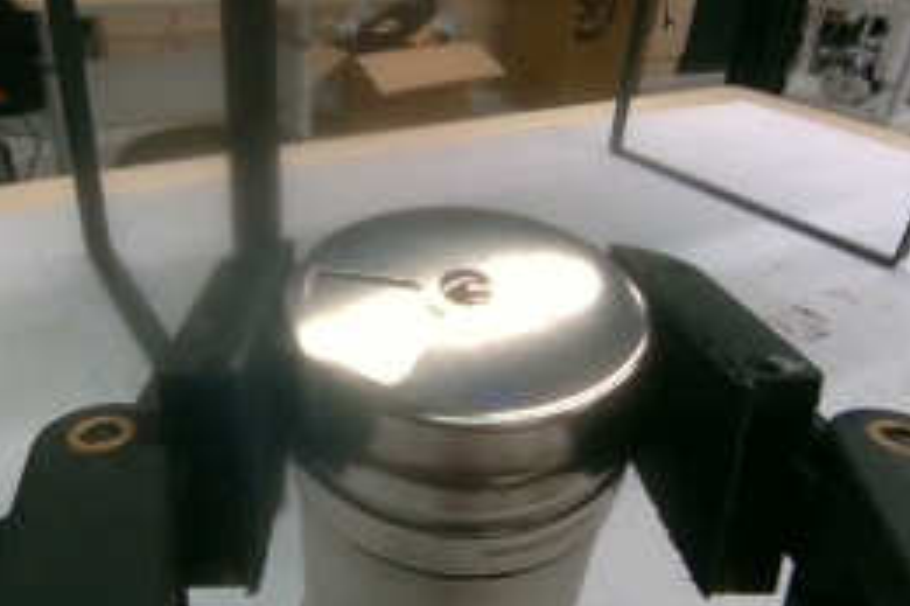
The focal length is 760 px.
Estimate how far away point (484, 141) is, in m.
0.539
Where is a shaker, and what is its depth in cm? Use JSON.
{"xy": [456, 436], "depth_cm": 6.2}
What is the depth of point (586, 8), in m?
2.629
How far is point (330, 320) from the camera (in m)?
0.073
